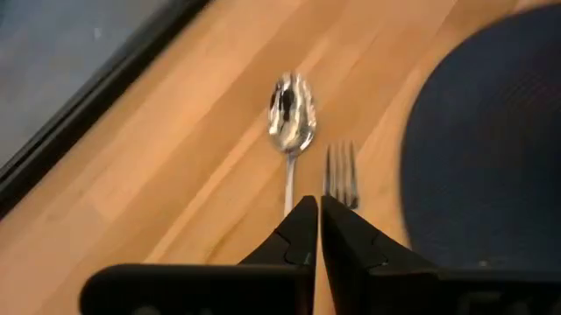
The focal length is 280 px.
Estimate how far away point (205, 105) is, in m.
0.279
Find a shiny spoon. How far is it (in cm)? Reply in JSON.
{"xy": [291, 113], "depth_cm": 25.2}
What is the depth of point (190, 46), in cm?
31.5
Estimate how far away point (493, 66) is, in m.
0.252
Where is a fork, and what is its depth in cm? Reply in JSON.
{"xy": [342, 171], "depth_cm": 23.4}
